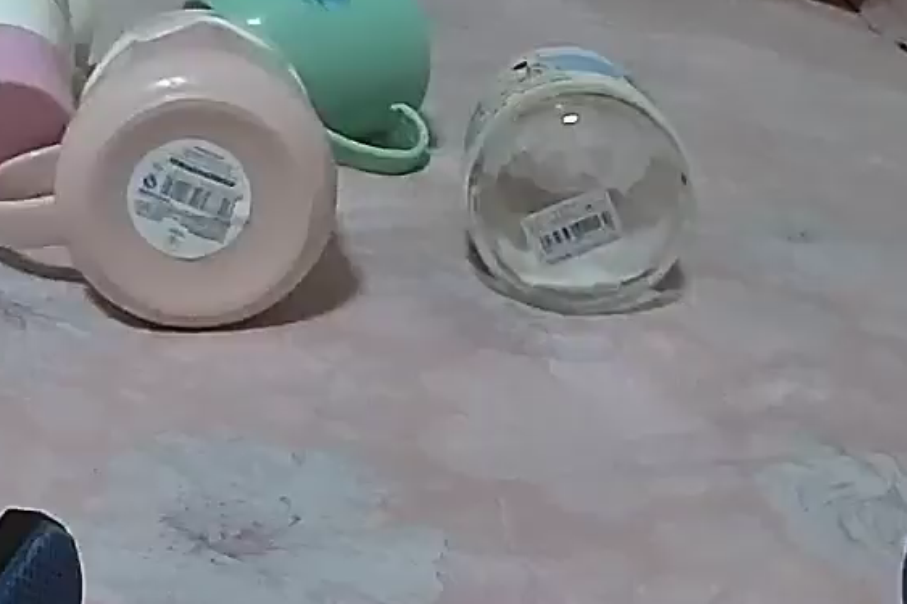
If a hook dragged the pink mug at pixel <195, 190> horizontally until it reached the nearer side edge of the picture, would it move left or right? left
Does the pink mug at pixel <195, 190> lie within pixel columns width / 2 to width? no
